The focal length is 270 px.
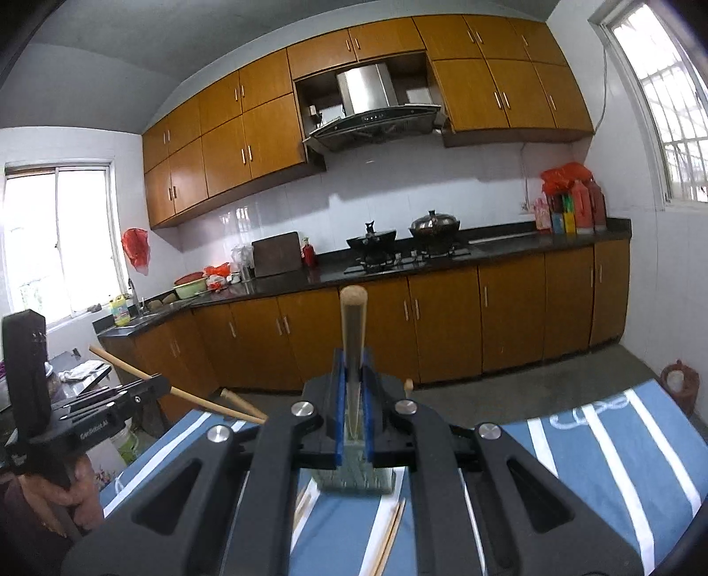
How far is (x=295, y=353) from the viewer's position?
1.651 meters

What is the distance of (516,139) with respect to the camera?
1.476 metres

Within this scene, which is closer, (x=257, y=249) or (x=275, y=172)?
(x=275, y=172)

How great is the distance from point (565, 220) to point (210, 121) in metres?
2.683

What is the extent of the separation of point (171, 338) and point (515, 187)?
264.2 centimetres

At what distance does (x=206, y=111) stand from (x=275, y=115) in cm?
66.4

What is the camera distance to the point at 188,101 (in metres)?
1.552

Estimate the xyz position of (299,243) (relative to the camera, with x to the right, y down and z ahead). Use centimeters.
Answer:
(-40.8, -35.0, 203.8)

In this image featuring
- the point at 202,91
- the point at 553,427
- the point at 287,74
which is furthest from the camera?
the point at 202,91

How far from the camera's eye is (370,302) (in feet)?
4.837

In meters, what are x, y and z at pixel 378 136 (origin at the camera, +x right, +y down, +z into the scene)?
(0.170, -1.020, 1.614)

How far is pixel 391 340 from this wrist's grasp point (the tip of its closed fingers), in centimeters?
142.1

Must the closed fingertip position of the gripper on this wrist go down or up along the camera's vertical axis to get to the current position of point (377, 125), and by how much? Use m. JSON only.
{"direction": "up", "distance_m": 1.005}

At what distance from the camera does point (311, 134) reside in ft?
4.664

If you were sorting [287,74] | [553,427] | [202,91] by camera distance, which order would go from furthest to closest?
1. [202,91]
2. [287,74]
3. [553,427]

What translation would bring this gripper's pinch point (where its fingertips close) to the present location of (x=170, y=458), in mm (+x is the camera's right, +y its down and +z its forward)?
(-429, 360, 305)

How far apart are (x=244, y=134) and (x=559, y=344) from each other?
2485 millimetres

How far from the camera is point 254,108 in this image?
1.492 metres

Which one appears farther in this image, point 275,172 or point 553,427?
point 275,172

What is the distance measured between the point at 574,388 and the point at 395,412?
168.1 centimetres

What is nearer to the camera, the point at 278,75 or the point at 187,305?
the point at 278,75

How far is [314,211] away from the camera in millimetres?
1987

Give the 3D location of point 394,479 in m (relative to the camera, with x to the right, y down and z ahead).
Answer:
(0.067, 0.311, 0.361)

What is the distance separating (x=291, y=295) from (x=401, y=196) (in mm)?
1023

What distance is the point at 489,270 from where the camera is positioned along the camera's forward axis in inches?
51.18

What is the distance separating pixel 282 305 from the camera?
62.09 inches

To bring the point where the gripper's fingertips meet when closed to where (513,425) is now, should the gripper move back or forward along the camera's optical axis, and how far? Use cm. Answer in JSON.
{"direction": "forward", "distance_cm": 27.7}
